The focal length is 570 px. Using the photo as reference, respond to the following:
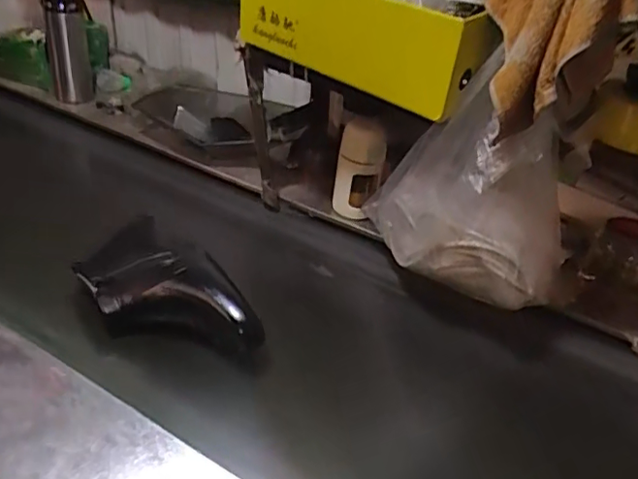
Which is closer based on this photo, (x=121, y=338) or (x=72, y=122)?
(x=121, y=338)

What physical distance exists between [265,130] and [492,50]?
0.441 m

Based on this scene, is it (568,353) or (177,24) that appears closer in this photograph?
(568,353)

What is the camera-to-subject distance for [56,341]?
27.53 inches

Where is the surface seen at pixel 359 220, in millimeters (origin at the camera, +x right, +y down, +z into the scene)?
(68, -32, 975)

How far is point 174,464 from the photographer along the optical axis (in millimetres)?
531

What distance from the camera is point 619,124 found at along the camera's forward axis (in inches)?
25.49

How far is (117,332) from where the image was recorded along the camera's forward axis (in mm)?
710

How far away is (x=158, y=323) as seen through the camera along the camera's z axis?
2.335ft

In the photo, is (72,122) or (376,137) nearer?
(376,137)

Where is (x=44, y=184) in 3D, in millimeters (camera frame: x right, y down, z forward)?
(-515, -103, 1077)

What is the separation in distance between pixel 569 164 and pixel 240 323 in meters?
0.422

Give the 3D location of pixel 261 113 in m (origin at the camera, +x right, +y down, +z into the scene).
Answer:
(-0.096, -0.208, 0.953)

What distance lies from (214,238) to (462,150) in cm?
46.8

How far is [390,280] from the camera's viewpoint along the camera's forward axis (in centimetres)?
86.6

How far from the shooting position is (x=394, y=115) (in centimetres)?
103.0

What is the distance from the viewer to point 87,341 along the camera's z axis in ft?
2.319

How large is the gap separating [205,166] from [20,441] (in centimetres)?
63.5

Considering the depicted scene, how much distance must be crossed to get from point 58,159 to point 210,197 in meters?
0.285

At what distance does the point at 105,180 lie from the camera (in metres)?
1.031

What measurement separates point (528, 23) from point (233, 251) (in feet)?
1.859

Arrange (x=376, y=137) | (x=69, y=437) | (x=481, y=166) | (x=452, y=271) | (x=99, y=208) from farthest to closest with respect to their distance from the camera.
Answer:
(x=99, y=208) > (x=376, y=137) > (x=452, y=271) > (x=481, y=166) > (x=69, y=437)

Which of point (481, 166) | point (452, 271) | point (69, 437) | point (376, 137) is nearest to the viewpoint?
point (69, 437)
